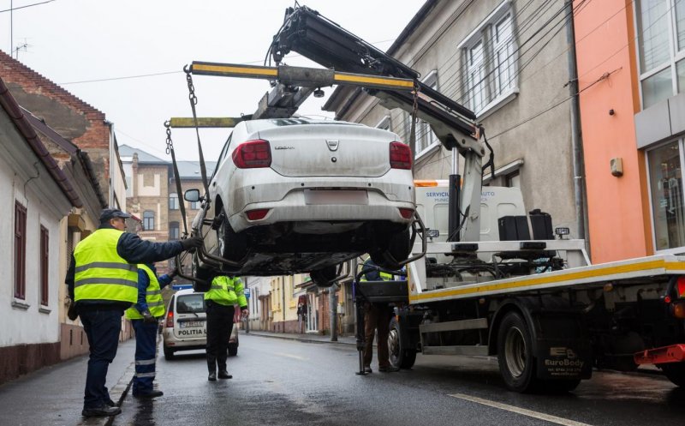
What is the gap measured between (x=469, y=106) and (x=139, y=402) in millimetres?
14176

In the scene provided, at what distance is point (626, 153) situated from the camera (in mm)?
14055

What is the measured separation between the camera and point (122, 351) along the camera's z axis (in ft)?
70.6

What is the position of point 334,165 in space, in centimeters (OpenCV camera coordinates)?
(-7, -42, 704)

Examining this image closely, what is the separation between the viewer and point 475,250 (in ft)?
35.8

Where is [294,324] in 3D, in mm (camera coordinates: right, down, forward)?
(-2950, 6788, 49469)

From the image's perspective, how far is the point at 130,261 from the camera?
756 cm

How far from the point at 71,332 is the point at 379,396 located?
42.3ft

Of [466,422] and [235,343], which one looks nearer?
[466,422]

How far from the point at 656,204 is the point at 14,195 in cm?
1056

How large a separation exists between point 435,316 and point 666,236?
501 centimetres

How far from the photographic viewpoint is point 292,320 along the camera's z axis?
50375mm

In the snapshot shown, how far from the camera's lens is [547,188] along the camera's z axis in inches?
659

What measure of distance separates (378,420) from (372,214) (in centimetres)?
175

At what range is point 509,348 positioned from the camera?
8438mm

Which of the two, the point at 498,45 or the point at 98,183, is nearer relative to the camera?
the point at 498,45

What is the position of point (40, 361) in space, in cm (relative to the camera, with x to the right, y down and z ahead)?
(-541, 266, 1455)

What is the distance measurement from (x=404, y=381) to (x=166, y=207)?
2833 inches

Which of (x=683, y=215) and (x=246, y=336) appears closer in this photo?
(x=683, y=215)

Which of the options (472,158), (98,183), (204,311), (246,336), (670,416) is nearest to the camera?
(670,416)

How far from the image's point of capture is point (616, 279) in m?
6.57

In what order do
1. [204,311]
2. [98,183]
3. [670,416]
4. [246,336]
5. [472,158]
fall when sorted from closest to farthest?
[670,416] → [472,158] → [204,311] → [98,183] → [246,336]

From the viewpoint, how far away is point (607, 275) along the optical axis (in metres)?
6.66
